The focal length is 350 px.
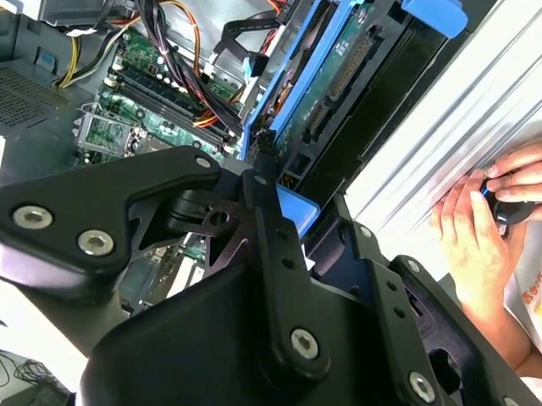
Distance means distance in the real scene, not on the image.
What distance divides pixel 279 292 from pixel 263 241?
0.63 inches

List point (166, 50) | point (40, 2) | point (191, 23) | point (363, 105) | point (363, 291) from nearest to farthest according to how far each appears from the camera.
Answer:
1. point (363, 291)
2. point (363, 105)
3. point (40, 2)
4. point (166, 50)
5. point (191, 23)

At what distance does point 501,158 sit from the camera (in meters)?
0.419

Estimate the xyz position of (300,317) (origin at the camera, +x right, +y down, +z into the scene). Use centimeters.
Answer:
(0.6, 2.3, 6.9)

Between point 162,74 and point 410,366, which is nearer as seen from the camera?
point 410,366

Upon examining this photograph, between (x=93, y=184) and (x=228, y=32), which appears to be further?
(x=228, y=32)

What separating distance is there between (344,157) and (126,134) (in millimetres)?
359

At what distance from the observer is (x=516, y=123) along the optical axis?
0.409 m

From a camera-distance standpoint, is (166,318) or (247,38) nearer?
(166,318)

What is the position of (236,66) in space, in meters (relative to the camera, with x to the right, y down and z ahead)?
(-0.039, -0.155, 0.393)

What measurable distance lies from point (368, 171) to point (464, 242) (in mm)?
147

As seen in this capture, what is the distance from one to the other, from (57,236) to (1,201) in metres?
0.013

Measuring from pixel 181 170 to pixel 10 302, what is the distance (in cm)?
5.0

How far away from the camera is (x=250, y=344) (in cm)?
6.6

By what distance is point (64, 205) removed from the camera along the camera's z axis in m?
0.069

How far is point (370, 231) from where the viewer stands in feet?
0.417

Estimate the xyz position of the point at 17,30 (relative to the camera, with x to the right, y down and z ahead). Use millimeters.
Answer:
(-286, -195, 383)

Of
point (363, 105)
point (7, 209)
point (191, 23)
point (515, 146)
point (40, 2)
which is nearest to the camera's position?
point (7, 209)

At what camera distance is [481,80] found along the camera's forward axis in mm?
386

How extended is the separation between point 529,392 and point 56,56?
0.488 meters

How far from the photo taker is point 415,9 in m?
0.099

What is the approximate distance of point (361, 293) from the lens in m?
0.095

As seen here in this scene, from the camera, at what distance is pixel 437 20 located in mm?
100
